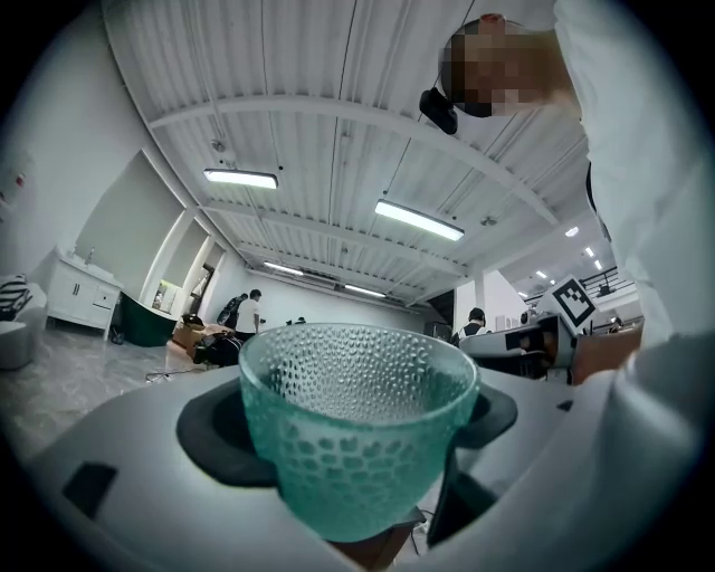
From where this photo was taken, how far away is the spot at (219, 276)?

3.87 metres

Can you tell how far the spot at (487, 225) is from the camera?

1.64 metres

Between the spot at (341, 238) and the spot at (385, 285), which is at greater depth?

the spot at (385, 285)

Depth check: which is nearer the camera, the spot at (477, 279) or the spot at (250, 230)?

the spot at (477, 279)

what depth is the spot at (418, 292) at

4.80 metres

